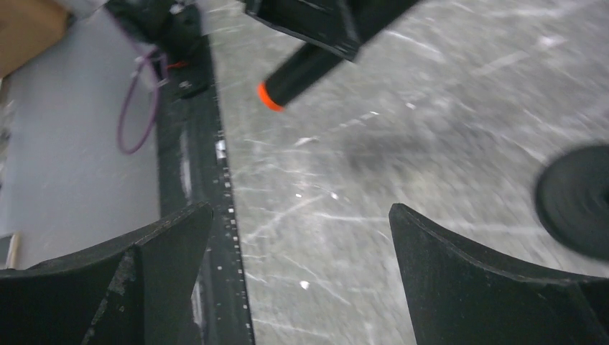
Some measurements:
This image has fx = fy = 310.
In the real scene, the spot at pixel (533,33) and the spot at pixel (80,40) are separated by eight hundred forty-nine millimetres, point to point.
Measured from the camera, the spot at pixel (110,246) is ninety millimetres away.
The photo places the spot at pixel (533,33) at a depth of three hundred fifty-four millimetres.
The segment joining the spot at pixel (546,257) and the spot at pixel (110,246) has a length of three hundred forty-three millimetres.
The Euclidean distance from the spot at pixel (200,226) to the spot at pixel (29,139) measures seven hundred thirty-two millimetres.
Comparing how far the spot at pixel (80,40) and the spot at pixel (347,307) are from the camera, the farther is the spot at pixel (80,40).
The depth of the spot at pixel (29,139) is six hundred thirty-three millimetres.
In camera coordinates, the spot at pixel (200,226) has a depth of one hundred thirty-six millimetres.
